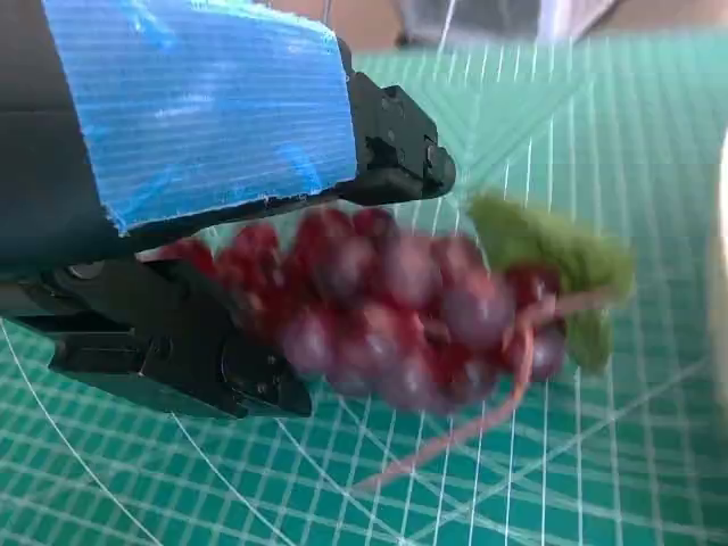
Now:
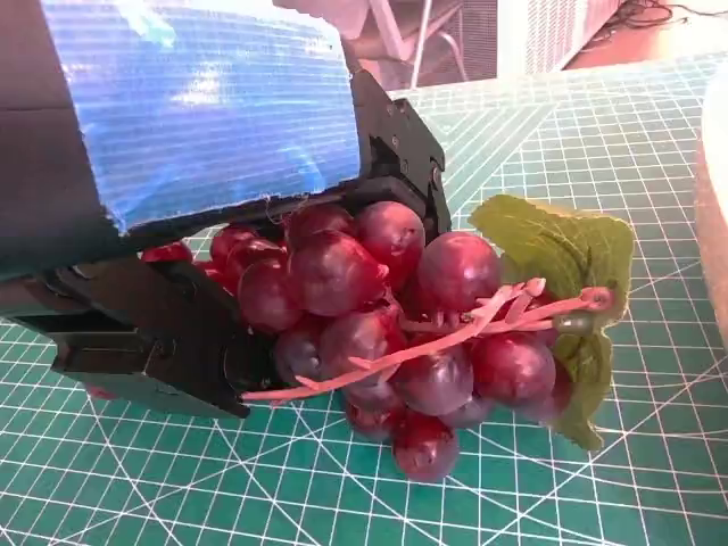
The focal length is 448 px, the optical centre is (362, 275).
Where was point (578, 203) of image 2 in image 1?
[602, 183]
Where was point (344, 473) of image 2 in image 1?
[361, 431]
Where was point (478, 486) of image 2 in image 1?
[477, 451]
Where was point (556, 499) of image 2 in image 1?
[545, 469]
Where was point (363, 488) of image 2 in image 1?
[377, 445]
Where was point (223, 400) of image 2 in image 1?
on the gripper
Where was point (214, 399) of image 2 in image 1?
on the gripper
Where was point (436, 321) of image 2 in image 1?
moved
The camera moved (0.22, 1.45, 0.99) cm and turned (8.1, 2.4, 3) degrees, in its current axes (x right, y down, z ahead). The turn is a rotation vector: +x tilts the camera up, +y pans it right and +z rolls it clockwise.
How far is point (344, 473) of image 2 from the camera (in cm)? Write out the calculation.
In image 1: (361, 431)
Lens distortion: small
Corrected for the turn = (361, 431) rotated by (-8.1, -2.4, -3) degrees = (352, 507)
Parallax in y = 507 - 473 = 34 px
Pixels from centre = 507 - 275 = 232 px
Depth = (focal length * move down - pixels from centre * move ahead) / parallax = (448 * 1.45 - 232 * 0.99) / 34 = (649.6 - 229.68) / 34 = 419.92 / 34 = 12.4 cm
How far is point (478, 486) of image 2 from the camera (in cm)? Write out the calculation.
In image 1: (477, 451)
Lens distortion: small
Corrected for the turn = (477, 451) rotated by (-8.1, -2.4, -3) degrees = (476, 520)
Parallax in y = 520 - 486 = 34 px
Pixels from centre = 520 - 275 = 245 px
Depth = (focal length * move down - pixels from centre * move ahead) / parallax = (448 * 1.45 - 245 * 0.99) / 34 = (649.6 - 242.55) / 34 = 407.05 / 34 = 12.0 cm
